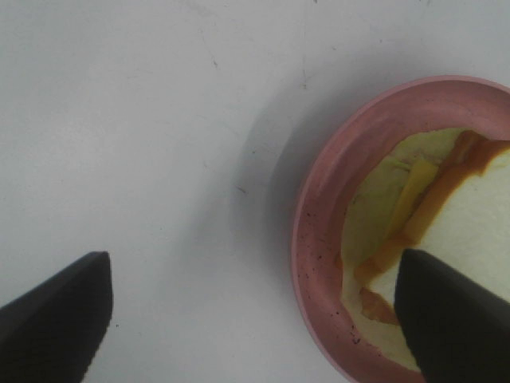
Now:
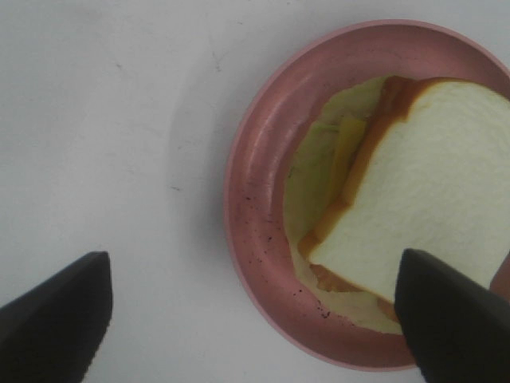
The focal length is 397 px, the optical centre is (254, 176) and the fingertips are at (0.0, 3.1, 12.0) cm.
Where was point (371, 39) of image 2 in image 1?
[453, 91]
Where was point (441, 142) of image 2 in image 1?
[508, 202]
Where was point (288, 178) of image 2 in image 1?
[353, 204]
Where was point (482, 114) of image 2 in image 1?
out of view
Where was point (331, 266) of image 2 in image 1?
[389, 297]
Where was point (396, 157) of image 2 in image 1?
[466, 207]
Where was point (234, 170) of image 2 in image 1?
[309, 187]
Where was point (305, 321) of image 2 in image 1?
[338, 343]
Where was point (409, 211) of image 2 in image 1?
[468, 260]
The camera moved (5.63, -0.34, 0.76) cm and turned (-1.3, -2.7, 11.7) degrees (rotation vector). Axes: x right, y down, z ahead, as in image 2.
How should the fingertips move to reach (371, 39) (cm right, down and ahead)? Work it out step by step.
Match in image 1: (453, 91)
Lens distortion: small
With the camera's turn undone = (453, 91) rotated by (1.3, 2.7, -11.7) degrees = (455, 38)
Shift in x = 455 - 371 = 84 px
Pixels from centre = 455 - 254 = 201 px
Depth = (focal length * move right - pixels from centre * move ahead) / shift = (397 * 5.63 - 201 * 0.76) / 84 = (2235.11 - 152.76) / 84 = 2082.35 / 84 = 24.8 cm
Right of the camera = (x - centre x) * depth / focal length = (371 - 254) * 24.8 / 397 = 7.3 cm
Down from the camera = (y - centre y) * depth / focal length = (39 - 176) * 24.8 / 397 = -8.6 cm
Offset = (right, down, depth) - fingertips = (7.3, -8.6, 24.8) - (0.0, 3.1, 12.0) = (7.3, -11.7, 12.8) cm
Between the fingers? no
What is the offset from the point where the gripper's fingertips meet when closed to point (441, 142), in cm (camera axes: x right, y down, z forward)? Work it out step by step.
Match in image 1: (508, 202)
Lens distortion: small
With the camera's turn undone = (508, 202) rotated by (1.3, 2.7, -11.7) degrees = (534, 138)
Shift in x = 534 - 441 = 93 px
Pixels from centre = 534 - 254 = 280 px
Depth = (focal length * move right - pixels from centre * move ahead) / shift = (397 * 5.63 - 280 * 0.76) / 93 = (2235.11 - 212.8) / 93 = 2022.31 / 93 = 21.7 cm
Right of the camera = (x - centre x) * depth / focal length = (441 - 254) * 21.7 / 397 = 10.2 cm
Down from the camera = (y - centre y) * depth / focal length = (142 - 176) * 21.7 / 397 = -1.9 cm
Offset = (right, down, depth) - fingertips = (10.2, -1.9, 21.7) - (0.0, 3.1, 12.0) = (10.2, -5.0, 9.7) cm
Between the fingers? no
